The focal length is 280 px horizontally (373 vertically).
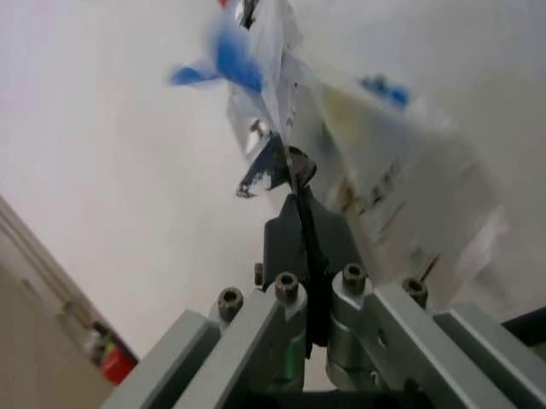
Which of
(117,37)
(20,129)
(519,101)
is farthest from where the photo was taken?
(20,129)

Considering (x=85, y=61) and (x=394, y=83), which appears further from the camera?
(x=85, y=61)

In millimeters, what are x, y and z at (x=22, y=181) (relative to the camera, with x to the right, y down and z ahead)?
(-657, -51, 732)

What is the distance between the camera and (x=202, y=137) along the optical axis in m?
0.529

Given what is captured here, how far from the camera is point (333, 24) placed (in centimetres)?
40.1

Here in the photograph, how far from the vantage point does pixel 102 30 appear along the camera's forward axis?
0.505 m

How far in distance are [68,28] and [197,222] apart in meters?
0.370

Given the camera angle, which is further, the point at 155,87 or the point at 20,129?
the point at 20,129

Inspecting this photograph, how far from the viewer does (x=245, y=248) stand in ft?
1.948

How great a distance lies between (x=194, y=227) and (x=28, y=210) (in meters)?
0.535

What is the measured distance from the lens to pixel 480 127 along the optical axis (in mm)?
395

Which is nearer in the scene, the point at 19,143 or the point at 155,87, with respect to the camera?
the point at 155,87

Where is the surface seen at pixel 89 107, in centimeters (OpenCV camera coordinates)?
(-37.8, -15.7, 57.7)

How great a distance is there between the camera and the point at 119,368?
0.868m

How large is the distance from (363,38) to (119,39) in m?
0.425

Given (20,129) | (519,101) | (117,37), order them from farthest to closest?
(20,129)
(117,37)
(519,101)

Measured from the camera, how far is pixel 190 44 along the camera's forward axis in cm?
47.1

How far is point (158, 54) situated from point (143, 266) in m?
0.406

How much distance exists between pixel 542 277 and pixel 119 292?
938mm

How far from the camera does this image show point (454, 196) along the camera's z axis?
40.7cm

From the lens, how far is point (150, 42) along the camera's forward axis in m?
0.490

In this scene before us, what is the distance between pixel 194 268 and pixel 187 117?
276mm

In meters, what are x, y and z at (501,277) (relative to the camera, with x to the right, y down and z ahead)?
(0.394, 0.089, 0.464)
